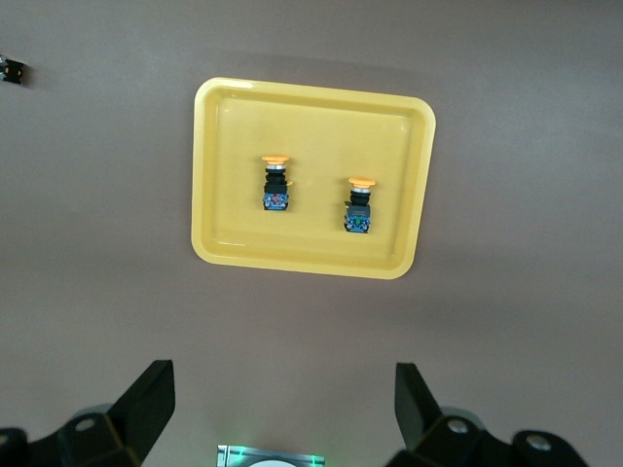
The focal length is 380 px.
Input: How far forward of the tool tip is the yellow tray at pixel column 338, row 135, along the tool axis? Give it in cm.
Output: about 40.7 centimetres
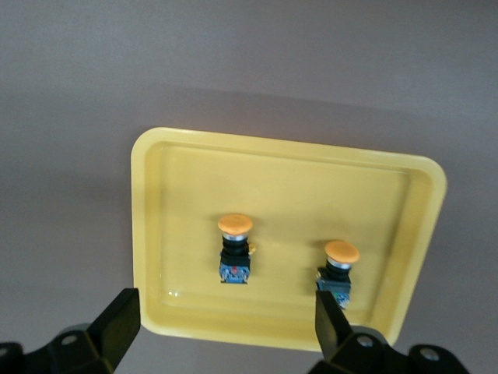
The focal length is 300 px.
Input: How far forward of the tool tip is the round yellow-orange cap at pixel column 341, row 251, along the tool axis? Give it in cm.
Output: about 17.9 centimetres
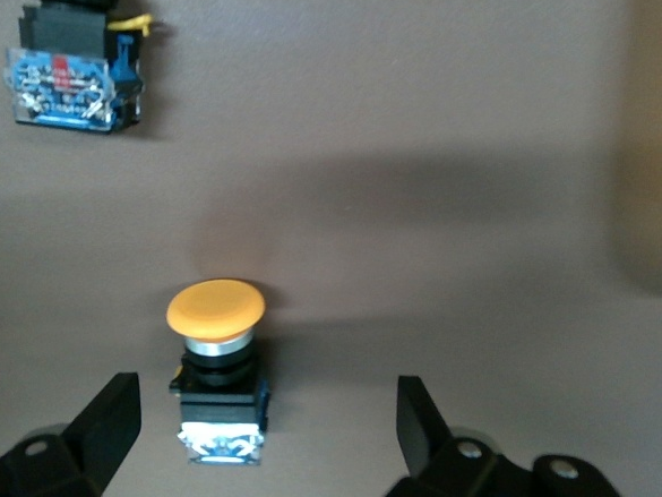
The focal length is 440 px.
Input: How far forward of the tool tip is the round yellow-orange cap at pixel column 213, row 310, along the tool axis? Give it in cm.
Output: about 1.1 centimetres
